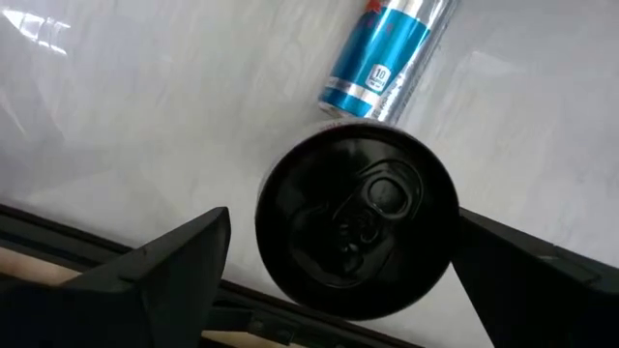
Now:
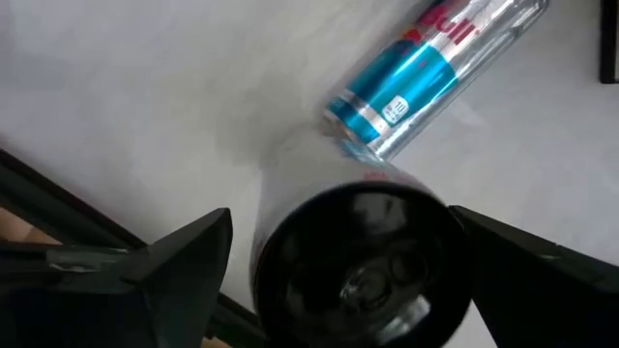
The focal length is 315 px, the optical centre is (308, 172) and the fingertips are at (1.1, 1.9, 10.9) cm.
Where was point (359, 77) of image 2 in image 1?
[338, 62]
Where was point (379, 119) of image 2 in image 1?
[367, 92]
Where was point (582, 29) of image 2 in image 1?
out of view
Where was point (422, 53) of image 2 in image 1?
[387, 18]
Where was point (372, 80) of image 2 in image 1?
[351, 60]
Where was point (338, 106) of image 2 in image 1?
[328, 94]
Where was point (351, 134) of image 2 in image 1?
[348, 115]
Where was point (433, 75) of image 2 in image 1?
[405, 34]
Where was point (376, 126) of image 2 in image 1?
[367, 99]
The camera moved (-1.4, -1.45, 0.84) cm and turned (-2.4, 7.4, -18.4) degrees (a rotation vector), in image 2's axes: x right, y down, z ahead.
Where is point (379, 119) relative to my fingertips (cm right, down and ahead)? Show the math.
Same point in image 1: (367, 92)
Lens distortion: small
Corrected for the turn = (367, 92) rotated by (2.4, -7.4, 18.4) degrees = (351, 96)
Disparity in x = 351 − 379 = -28 px
Pixels from centre = 351 − 308 = 43 px
Depth = (focal length × move right − pixels from centre × move ahead) ÷ disparity = (315 × (-1.4) − 43 × 0.84) ÷ (-28) = (-441 − 36.12) ÷ (-28) = -477.12 ÷ (-28) = 17.0 cm
Right of the camera = (x − centre x) × depth ÷ focal length = (379 − 308) × 17.0 ÷ 315 = 3.8 cm
Down from the camera = (y − centre y) × depth ÷ focal length = (119 − 172) × 17.0 ÷ 315 = -2.9 cm
Offset = (right, down, depth) − fingertips = (3.8, -2.9, 17.0) − (1.1, 1.9, 10.9) = (2.7, -4.8, 6.1) cm
Between the fingers? no
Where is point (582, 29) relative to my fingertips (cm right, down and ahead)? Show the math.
Same point in image 1: out of view, so can't triangulate
Depth ≈ 22.7 cm
Right of the camera ≈ 20.0 cm
Down from the camera ≈ -10.4 cm
Offset = (right, down, depth) − fingertips = (20.0, -10.4, 22.7) − (1.1, 1.9, 10.9) = (18.9, -12.3, 11.8) cm
Between the fingers? no
